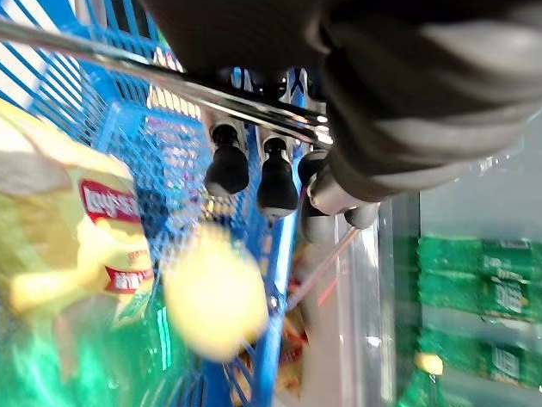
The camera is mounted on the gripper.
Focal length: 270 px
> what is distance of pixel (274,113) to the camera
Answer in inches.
Around 4 in.
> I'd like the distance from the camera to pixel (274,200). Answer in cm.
12 cm, roughly.
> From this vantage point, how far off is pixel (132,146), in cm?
I'd estimate 37 cm.
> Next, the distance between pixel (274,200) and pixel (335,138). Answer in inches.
~2 in
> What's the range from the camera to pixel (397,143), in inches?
2 in or so.
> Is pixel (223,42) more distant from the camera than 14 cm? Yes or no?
No.
